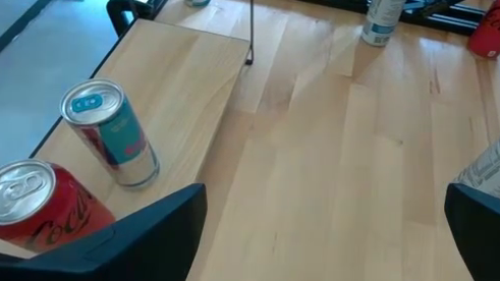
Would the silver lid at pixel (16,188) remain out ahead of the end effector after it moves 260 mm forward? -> No
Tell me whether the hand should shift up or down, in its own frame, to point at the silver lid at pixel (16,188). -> down
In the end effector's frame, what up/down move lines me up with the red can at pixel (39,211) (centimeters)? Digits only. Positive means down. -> 7.6
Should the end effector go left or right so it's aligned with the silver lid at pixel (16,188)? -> left
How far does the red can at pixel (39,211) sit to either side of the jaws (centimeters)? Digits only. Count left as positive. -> 19.7
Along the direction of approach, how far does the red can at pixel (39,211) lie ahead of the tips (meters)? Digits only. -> 0.111
